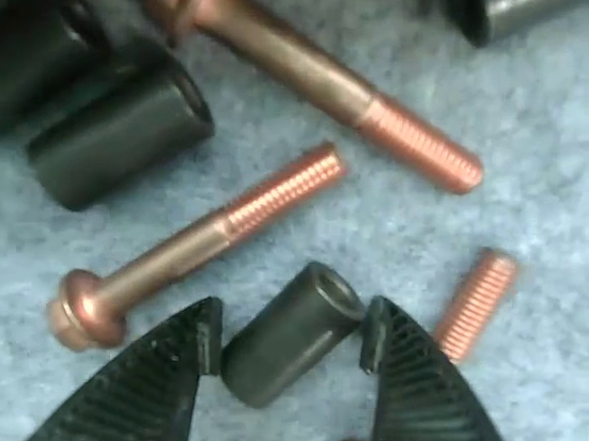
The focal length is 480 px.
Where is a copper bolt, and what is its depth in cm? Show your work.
Position in the image: (87, 316)
Opposite edges: (51, 330), (294, 207)
Size in pixels = sqrt((294 - 51)^2 + (330 - 207)^2) = 272 px
Real size: about 6.0 cm
Depth = focal length * real size / size in pixels = 480 * 6.0 / 272 = 10.6 cm
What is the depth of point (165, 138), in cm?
8.9
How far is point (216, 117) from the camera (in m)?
0.10
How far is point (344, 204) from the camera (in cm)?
10.7
